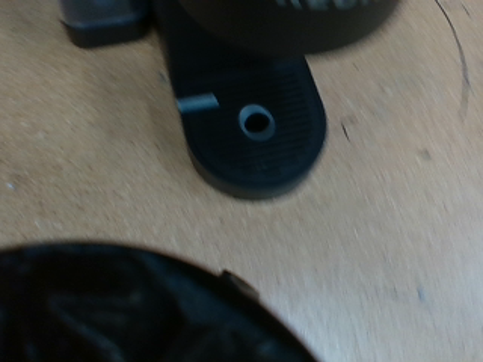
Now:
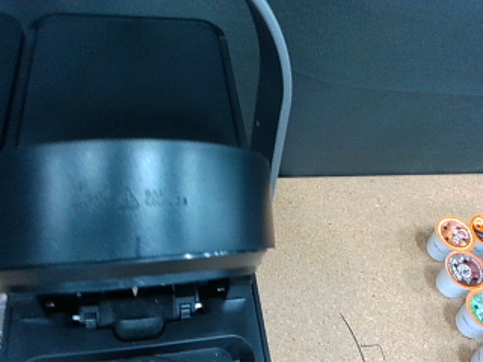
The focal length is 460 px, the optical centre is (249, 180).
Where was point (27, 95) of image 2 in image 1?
out of view
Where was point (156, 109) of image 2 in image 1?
out of view
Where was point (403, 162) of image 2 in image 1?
out of view
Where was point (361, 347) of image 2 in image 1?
[447, 13]
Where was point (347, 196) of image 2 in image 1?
out of view
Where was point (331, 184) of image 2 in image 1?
out of view
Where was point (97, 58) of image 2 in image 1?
out of view
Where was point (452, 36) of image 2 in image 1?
out of view
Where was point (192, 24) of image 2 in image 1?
out of view
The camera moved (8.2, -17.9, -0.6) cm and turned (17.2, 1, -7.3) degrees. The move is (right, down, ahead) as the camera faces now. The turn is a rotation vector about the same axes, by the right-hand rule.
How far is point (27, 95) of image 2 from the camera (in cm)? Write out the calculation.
Same point in image 1: out of view, so can't triangulate
Depth by eye ≈ 24.4 cm
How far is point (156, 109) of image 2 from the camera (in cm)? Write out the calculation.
Same point in image 1: out of view, so can't triangulate
Depth by eye ≈ 25.3 cm
